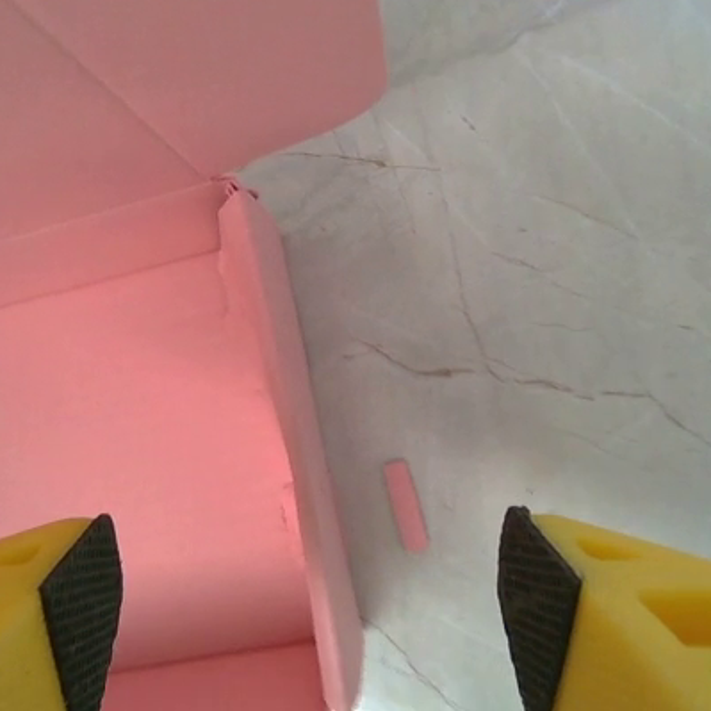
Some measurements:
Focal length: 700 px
**Is the box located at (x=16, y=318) sitting left or right of the fingertips?
[a] right
[b] left**
[b] left

**How far must the end effector move forward until its tips are level with the box?
[a] 10.0 cm
[b] 20.9 cm**
[a] 10.0 cm

